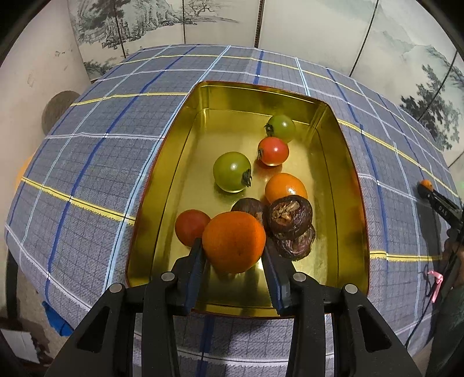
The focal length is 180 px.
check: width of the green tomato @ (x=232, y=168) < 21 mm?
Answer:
no
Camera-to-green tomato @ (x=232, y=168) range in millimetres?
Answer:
150 mm
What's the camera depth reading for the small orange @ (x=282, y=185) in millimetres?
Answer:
148 mm
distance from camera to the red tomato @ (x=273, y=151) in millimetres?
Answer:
173 mm
